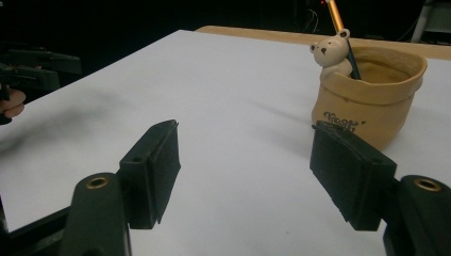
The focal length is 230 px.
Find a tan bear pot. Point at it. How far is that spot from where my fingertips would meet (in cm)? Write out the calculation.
Where the fingertips would meet: pixel (243, 141), depth ≈ 11.2 cm
Tan bear pot: pixel (365, 104), depth ≈ 18.9 cm
Ahead = object depth - fingertip depth = 18.9 - 11.2 = 7.7 cm
Right of the fingertips ≈ 10.6 cm
Down from the fingertips ≈ -2.6 cm
Distance = sqrt(ahead^2 + right^2 + down^2) = sqrt(7.7^2 + 10.6^2 + (-2.6)^2) = 13.4 cm
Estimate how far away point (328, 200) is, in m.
0.195
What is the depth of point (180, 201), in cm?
22.4
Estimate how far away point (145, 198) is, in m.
0.071
